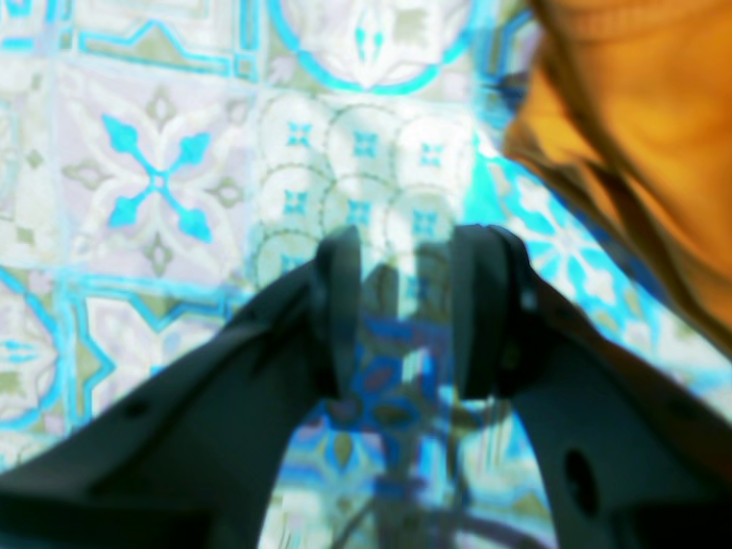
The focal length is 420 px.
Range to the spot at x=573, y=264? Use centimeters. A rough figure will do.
Roughly 16 centimeters from the viewpoint.
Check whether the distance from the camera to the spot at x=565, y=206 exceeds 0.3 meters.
No.
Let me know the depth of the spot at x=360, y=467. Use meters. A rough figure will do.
That's 0.19 meters.
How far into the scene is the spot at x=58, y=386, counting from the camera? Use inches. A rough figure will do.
9 inches.
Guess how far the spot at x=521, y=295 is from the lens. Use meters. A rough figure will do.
The spot at x=521, y=295 sits about 0.08 meters away.
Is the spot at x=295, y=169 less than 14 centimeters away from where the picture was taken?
No.
